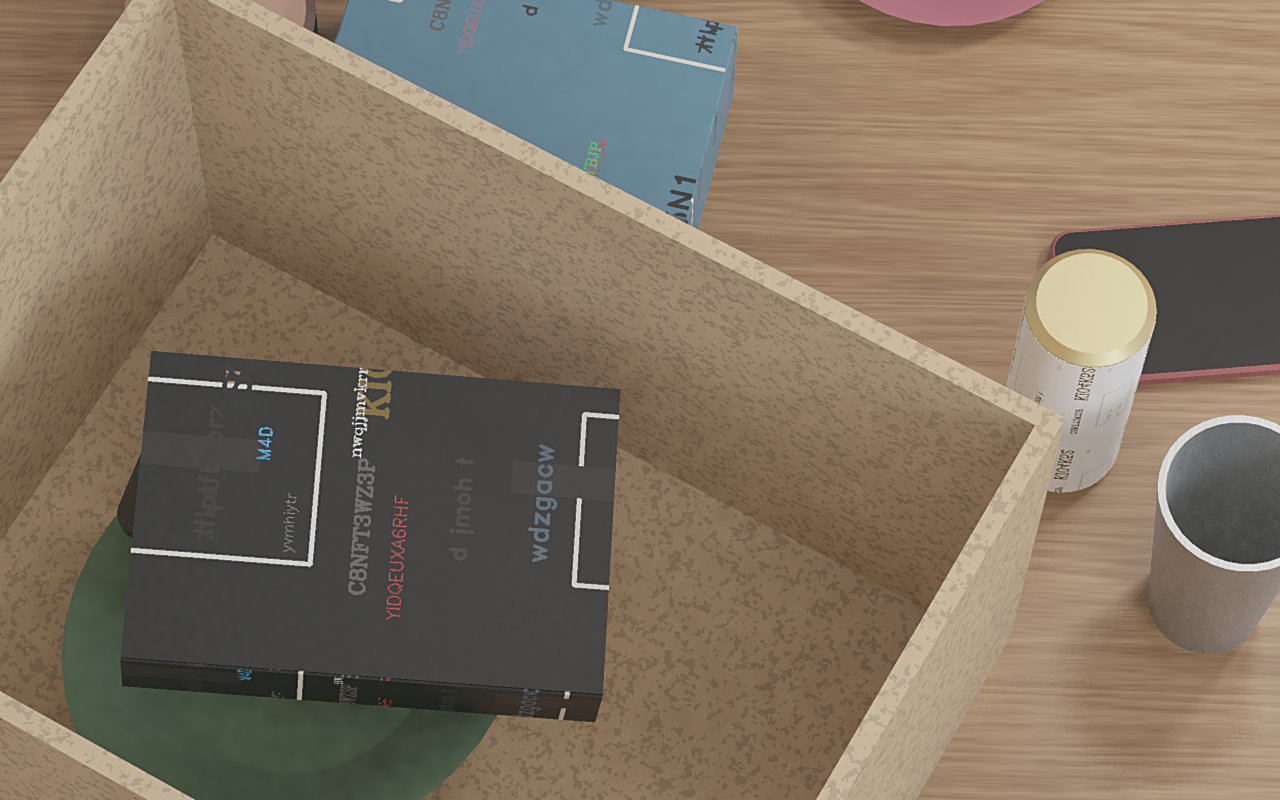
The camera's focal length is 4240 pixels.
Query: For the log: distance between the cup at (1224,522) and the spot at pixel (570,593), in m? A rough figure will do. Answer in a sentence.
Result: The distance is about 0.3 m.
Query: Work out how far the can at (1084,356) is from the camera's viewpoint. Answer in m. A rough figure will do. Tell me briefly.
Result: Close to 1.7 m.
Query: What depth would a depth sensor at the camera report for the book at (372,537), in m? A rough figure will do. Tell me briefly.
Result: Around 1.6 m.
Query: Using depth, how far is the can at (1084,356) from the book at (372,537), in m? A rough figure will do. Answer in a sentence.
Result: They're about 0.3 m apart.
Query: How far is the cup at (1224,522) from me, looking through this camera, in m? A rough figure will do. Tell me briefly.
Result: About 1.8 m.
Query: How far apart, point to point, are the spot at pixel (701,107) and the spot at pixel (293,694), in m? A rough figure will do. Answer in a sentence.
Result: That's roughly 0.3 m.
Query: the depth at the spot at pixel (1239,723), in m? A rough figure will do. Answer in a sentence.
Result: The depth is 1.8 m.
